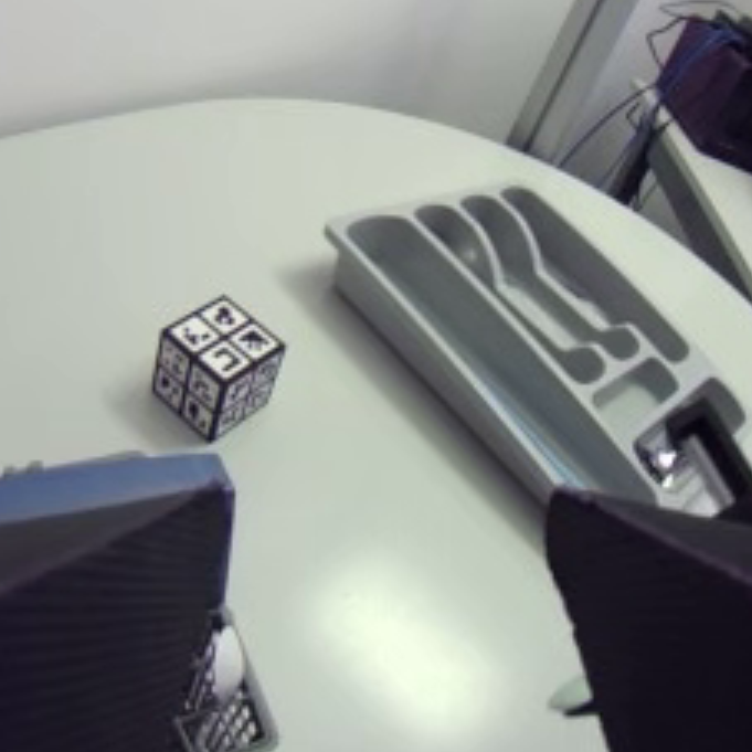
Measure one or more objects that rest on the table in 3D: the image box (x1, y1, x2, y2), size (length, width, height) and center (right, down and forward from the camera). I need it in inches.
black and white cube: [152, 298, 285, 441], [2.6, 2.4, 2.4], [-4.2, 0.0, 19.6] in

